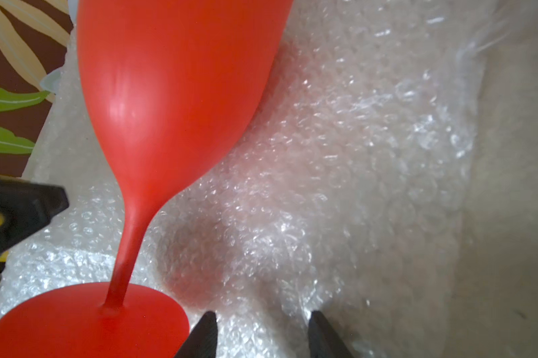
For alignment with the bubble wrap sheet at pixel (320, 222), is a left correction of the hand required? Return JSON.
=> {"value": false}
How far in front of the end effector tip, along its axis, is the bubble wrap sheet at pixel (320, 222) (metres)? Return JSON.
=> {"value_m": 0.024}
